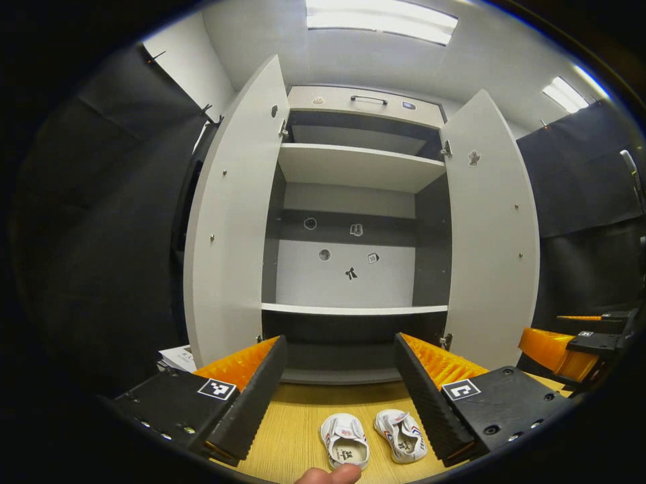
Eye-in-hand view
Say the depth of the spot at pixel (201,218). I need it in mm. Approximately 217 mm
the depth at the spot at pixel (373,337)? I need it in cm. Approximately 62.9 cm
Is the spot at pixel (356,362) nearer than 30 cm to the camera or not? No
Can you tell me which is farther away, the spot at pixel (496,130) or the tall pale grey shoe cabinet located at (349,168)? The tall pale grey shoe cabinet located at (349,168)
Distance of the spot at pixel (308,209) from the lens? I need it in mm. Approximately 724 mm
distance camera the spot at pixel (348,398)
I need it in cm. Approximately 43.6 cm
